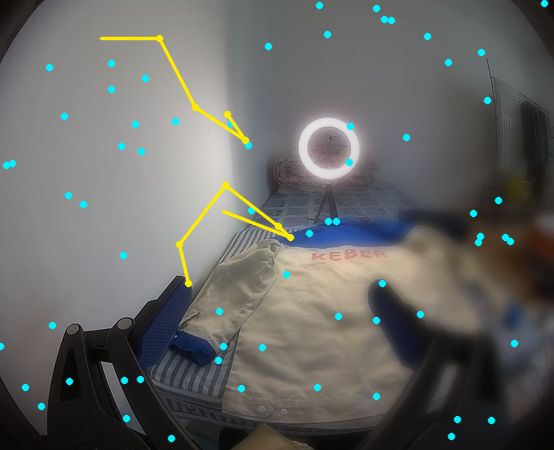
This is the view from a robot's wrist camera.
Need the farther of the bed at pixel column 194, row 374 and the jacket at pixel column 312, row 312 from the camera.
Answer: The jacket.
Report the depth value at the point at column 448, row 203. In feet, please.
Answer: 5.7 ft.
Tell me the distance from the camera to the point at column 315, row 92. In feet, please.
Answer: 5.2 ft.
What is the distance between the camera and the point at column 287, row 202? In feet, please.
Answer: 4.6 ft.
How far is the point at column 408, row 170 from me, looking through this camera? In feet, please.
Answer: 5.6 ft.
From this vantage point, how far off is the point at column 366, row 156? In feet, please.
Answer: 4.5 ft.
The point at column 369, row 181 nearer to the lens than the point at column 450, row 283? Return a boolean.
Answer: False
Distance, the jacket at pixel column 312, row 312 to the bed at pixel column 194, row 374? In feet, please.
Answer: 1.0 ft.
